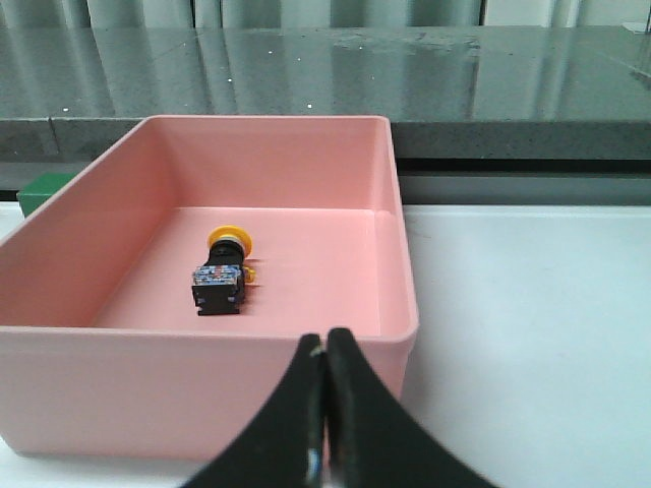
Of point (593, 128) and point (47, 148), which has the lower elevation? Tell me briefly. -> Point (47, 148) is lower.
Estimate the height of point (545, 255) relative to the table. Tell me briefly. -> It's 0 mm up.
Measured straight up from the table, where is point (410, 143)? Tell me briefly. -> It's 71 mm up.
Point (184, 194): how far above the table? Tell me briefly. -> Its height is 18 mm.
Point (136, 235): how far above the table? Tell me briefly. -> It's 21 mm up.
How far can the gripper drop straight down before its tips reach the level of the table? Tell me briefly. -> The drop is 166 mm.
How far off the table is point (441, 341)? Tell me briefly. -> Its height is 0 mm.
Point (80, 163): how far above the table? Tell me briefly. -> Its height is 43 mm.
